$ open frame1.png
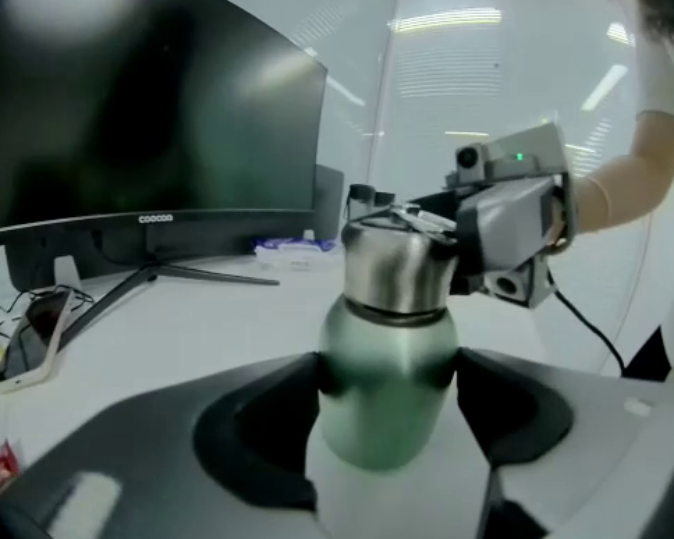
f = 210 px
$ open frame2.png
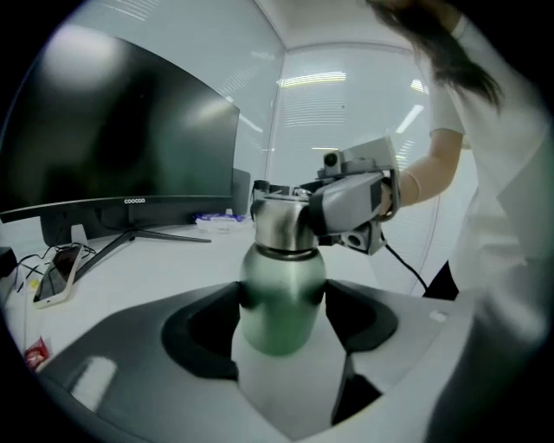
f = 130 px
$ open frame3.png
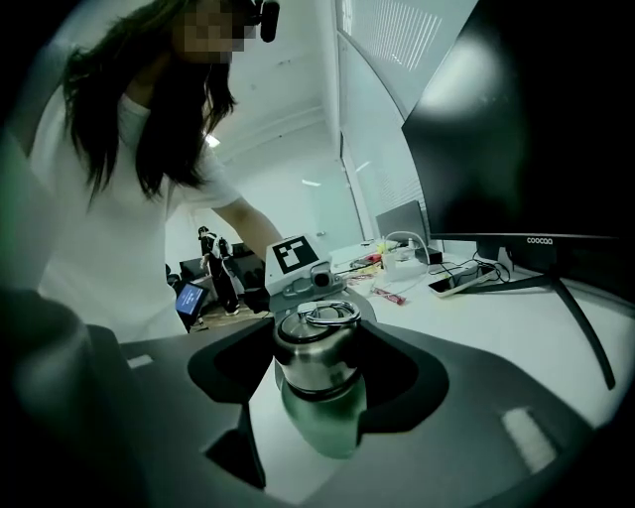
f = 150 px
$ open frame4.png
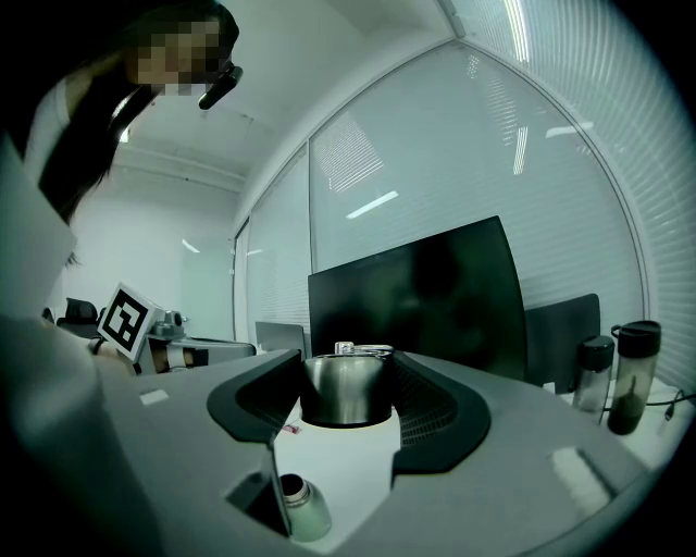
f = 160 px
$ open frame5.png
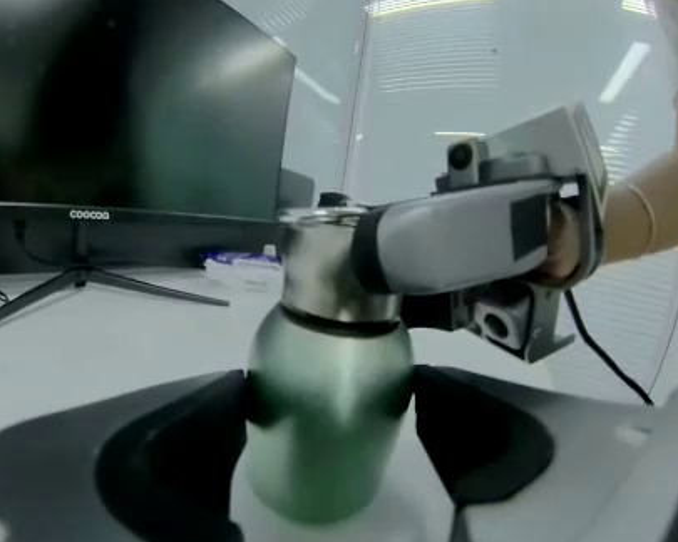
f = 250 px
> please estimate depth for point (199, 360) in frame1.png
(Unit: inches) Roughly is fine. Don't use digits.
seven inches
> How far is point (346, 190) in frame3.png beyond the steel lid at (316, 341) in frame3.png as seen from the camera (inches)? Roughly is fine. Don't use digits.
one hundred two inches
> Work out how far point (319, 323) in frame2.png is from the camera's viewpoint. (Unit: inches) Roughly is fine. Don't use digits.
five inches
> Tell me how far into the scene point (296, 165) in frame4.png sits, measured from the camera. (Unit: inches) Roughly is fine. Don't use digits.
forty-seven inches
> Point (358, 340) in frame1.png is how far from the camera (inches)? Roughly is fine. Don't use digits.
three inches
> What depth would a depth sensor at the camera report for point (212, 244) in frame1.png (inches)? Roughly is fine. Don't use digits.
sixteen inches
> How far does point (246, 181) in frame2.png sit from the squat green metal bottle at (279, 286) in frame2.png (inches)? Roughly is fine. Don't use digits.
twenty-seven inches
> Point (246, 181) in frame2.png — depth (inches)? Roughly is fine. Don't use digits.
twenty-seven inches
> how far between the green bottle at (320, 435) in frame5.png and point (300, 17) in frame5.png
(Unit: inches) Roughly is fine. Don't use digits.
thirty-six inches
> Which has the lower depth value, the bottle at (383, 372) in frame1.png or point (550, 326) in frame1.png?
the bottle at (383, 372) in frame1.png
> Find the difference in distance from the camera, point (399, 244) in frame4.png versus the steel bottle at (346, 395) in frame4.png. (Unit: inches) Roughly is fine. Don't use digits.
nineteen inches
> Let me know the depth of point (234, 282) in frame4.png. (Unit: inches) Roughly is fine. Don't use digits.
ninety-one inches
